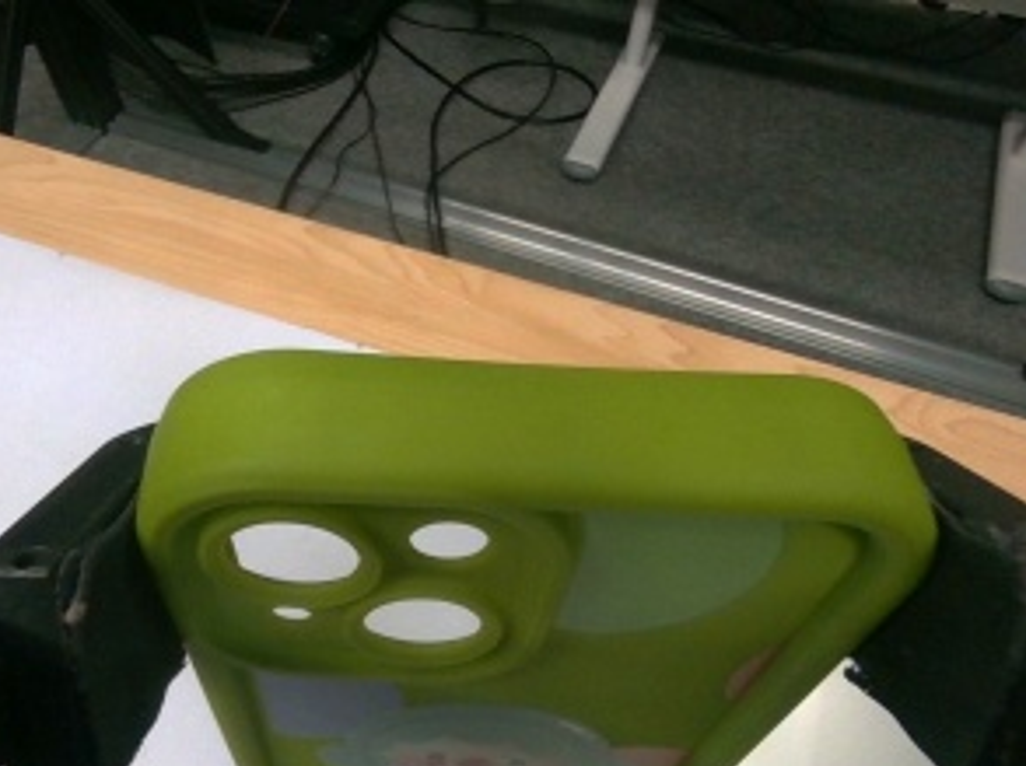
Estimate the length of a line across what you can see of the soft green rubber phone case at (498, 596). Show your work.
Physical size: about 7.3 cm
Opposite edges: (166, 596), (901, 596)
Size in the image = 901 - 166 = 735 px
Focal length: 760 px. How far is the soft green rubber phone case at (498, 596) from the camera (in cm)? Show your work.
Depth = focal length * physical size / size in the image = 760 * 7.3 / 735 = 7.5 cm
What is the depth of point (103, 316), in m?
0.433
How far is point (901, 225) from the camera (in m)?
1.363
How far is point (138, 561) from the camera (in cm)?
7.5
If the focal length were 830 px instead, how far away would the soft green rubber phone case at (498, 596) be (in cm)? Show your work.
Depth = focal length * physical size / size in the image = 830 * 7.3 / 735 = 8.2 cm
